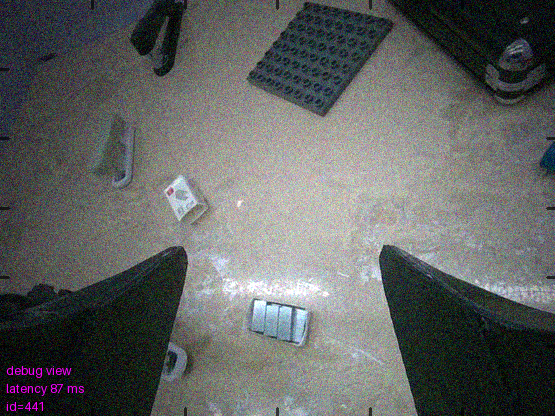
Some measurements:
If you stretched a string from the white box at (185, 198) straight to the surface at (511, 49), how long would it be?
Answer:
They're about 32.5 cm apart.
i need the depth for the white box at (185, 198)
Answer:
It's about 38.5 cm away.
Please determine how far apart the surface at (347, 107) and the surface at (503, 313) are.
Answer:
Straight line: 30.9 cm.
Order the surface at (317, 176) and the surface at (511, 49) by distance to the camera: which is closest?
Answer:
The surface at (511, 49) sits closer.
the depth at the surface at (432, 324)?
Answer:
It's 9.8 cm away.
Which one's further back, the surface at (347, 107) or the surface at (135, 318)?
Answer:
Looks like the surface at (347, 107).
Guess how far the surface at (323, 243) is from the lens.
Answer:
Roughly 31.3 cm from the viewpoint.
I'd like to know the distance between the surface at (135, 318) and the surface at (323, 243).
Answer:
That's roughly 22.6 cm.
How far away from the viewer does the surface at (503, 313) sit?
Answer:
I'd say 7.5 cm.
